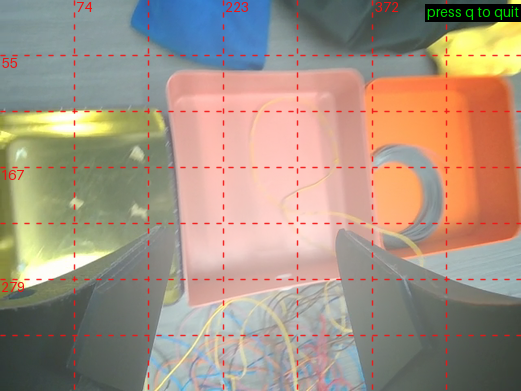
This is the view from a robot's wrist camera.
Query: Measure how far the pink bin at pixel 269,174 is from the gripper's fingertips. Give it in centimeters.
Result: Approximately 20.0 centimeters.
